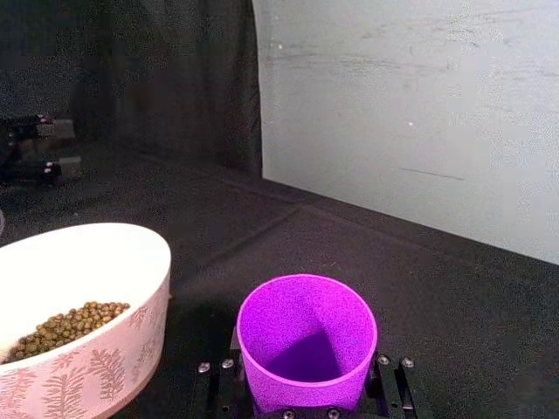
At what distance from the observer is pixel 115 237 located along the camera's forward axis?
0.251 meters

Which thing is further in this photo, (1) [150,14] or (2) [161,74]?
(2) [161,74]

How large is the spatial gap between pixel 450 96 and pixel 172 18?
1.937 ft

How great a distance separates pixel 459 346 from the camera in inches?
9.33

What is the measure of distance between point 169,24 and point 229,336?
0.729 metres

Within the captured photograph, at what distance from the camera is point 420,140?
645 millimetres

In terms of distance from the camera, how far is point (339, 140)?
2.508 feet

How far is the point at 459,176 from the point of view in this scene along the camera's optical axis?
622 mm

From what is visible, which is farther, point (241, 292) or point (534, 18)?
point (534, 18)

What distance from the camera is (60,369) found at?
0.494 ft

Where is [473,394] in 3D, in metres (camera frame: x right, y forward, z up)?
(0.117, 0.205, -0.111)

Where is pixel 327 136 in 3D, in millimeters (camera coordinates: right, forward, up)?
(110, 783, 167)

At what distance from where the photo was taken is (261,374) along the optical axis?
0.116 meters

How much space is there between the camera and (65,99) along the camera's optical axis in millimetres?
716

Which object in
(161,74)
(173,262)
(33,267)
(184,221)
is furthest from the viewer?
(161,74)

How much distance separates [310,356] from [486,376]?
0.132 m

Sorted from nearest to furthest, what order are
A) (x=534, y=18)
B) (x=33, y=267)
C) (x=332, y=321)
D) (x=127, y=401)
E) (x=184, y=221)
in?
1. (x=332, y=321)
2. (x=127, y=401)
3. (x=33, y=267)
4. (x=184, y=221)
5. (x=534, y=18)

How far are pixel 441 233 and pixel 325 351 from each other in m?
0.257

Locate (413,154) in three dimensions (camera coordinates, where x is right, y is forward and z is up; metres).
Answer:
(0.261, 0.664, 0.107)

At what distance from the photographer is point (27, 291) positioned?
234 mm

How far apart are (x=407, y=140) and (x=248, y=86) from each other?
0.373 meters

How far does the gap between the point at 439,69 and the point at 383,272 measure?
0.437 m

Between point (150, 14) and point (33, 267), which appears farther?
point (150, 14)
